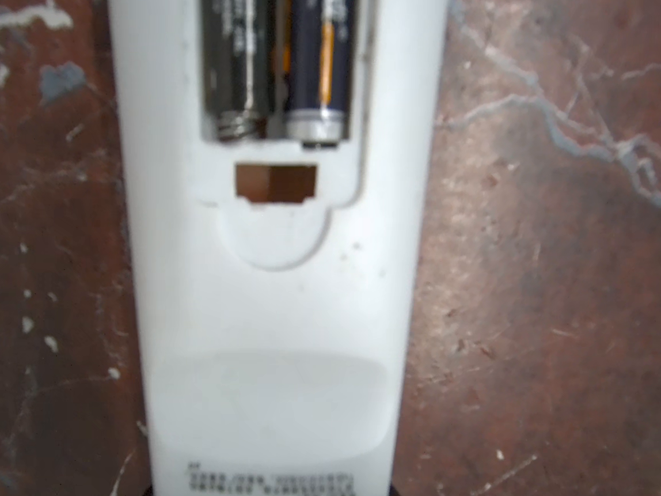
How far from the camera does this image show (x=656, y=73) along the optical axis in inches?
3.30

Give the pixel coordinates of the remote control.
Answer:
[280, 330]

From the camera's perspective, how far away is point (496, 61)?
79 mm

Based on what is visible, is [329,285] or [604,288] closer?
[329,285]

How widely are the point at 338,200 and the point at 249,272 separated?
17mm

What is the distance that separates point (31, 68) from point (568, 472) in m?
0.14

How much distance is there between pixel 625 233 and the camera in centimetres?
9.0

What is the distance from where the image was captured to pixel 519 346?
9.2cm

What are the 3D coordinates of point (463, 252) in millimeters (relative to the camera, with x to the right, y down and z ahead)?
(27, 1, 85)

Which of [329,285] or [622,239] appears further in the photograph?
[622,239]

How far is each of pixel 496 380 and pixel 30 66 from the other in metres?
0.11

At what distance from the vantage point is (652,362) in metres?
0.10

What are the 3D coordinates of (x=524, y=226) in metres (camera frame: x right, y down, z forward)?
(0.038, -0.004, 0.086)

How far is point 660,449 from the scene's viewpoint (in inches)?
4.09

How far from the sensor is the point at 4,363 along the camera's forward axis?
0.246ft

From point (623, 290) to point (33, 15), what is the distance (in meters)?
0.13

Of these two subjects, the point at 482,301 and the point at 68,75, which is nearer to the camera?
the point at 68,75

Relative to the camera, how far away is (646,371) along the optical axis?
0.10 meters
